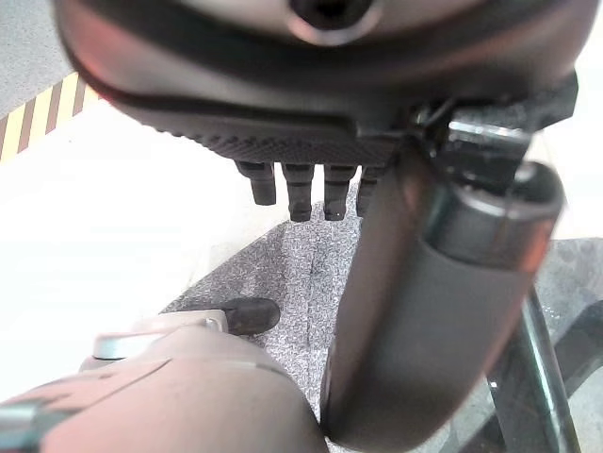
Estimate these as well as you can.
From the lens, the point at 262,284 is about 60.8 cm away.
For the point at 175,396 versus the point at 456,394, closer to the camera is the point at 456,394.
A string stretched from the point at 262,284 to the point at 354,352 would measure 55.7 cm.
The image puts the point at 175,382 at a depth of 9.1 cm.
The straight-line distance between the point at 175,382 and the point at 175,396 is 0.8 cm.
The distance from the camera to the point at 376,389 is 6.7 cm.
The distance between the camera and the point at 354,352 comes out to 6.9 cm.
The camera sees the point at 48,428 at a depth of 7.1 cm.
